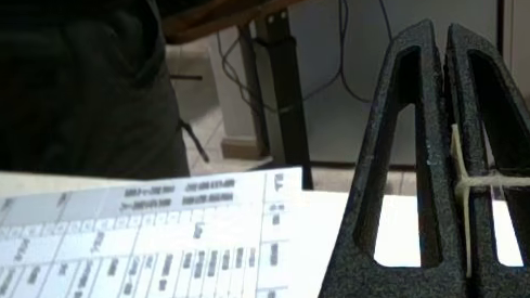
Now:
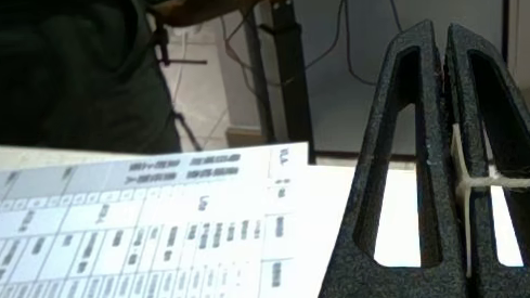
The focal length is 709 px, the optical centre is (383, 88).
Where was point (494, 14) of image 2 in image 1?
[489, 25]
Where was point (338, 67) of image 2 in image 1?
[333, 78]
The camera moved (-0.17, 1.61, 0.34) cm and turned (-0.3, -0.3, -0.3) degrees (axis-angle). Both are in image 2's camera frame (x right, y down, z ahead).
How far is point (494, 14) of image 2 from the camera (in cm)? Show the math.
Same point in image 1: (489, 25)
Lens distortion: small
Without the rotation = (489, 25) rotated by (0.3, 0.3, 0.3) degrees = (493, 22)
Disparity in y = 22 - 14 = 8 px, too small to triangulate
Estimated depth ≈ 175.6 cm
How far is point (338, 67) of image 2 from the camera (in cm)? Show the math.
Same point in image 1: (333, 78)
Lens distortion: small
Without the rotation = (333, 78) rotated by (0.3, 0.3, 0.3) degrees = (337, 74)
Disparity in y = 74 - 67 = 7 px, too small to triangulate
Estimated depth ≈ 177.4 cm
